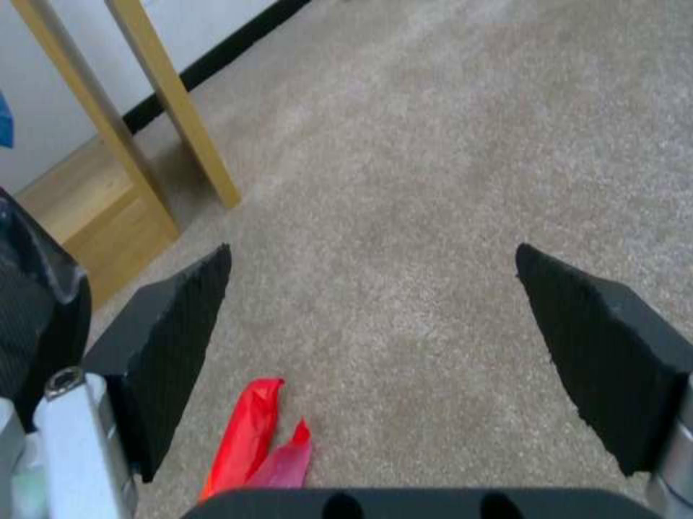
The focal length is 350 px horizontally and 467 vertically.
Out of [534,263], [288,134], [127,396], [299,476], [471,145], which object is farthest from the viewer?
[288,134]

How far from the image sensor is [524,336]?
0.314 m

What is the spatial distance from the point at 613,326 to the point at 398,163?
454mm

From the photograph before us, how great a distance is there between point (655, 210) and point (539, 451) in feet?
0.739

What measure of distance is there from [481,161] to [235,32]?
3.119ft

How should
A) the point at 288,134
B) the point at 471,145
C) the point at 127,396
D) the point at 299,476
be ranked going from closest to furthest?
the point at 127,396, the point at 299,476, the point at 471,145, the point at 288,134

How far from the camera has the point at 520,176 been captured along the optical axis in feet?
1.389

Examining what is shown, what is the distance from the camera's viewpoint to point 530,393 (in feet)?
0.943

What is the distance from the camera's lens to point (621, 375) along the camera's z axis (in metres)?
0.079

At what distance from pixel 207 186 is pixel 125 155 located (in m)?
0.164

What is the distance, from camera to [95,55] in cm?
92.6

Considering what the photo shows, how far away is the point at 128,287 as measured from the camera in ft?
1.852

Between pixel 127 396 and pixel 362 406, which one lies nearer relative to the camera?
pixel 127 396

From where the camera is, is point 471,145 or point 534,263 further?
point 471,145

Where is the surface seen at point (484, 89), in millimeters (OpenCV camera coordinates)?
(215, -202, 550)

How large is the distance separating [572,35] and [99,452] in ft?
2.276

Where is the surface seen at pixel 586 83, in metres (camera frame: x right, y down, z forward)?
(0.327, -0.180, 0.474)

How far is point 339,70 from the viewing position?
780 millimetres

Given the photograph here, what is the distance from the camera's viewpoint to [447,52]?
2.151 ft

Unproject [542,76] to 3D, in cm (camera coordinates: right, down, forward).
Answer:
(29.1, -20.6, 51.8)

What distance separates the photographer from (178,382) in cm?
9.0

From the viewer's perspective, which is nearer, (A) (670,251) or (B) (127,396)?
(B) (127,396)

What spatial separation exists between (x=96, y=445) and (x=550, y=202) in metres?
0.429
